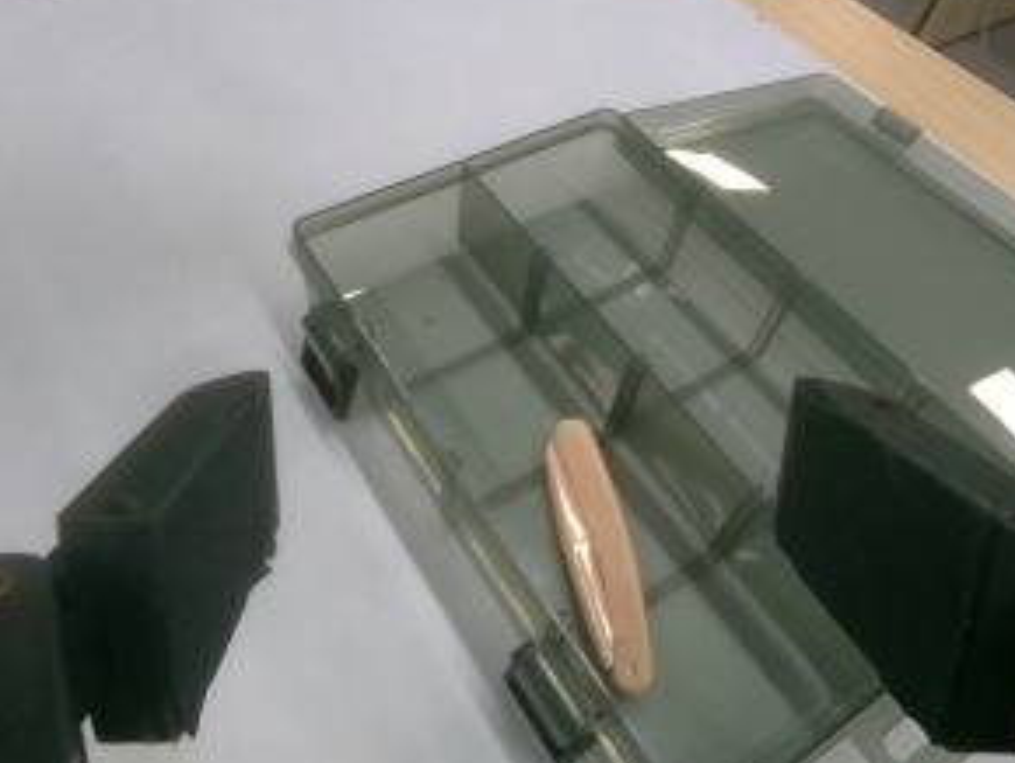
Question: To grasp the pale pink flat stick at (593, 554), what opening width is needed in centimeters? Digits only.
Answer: 2.0

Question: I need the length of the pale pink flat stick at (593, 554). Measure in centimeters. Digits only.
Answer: 7.9

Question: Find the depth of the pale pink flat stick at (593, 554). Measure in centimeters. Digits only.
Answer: 21.3

